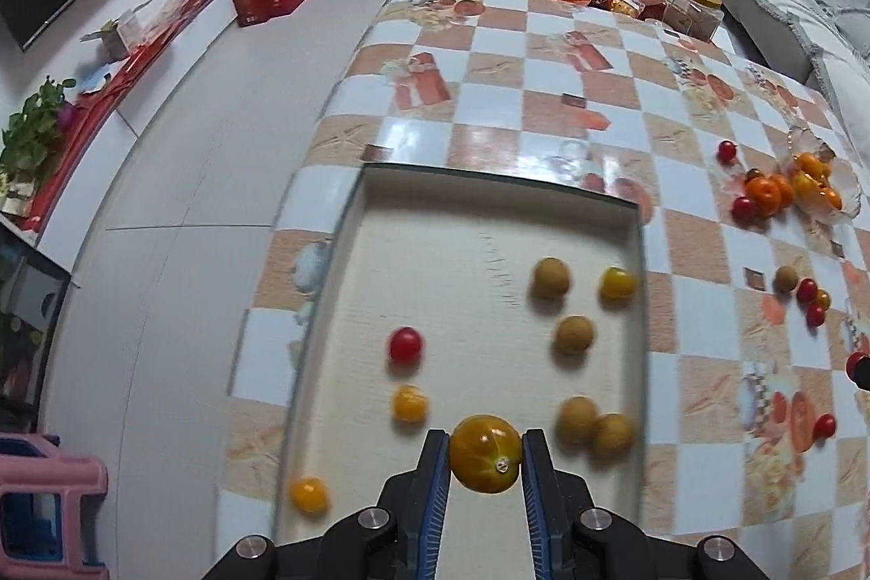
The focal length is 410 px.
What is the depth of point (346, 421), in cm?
24.5
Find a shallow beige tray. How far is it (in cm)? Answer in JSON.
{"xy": [482, 192], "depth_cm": 29.1}
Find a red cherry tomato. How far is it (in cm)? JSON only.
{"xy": [406, 345], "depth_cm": 24.3}
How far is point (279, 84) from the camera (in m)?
1.086
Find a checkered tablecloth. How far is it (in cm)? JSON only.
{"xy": [548, 61], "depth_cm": 37.8}
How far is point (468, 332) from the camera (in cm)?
26.8
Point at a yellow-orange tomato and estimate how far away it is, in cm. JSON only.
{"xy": [486, 462], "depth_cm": 11.2}
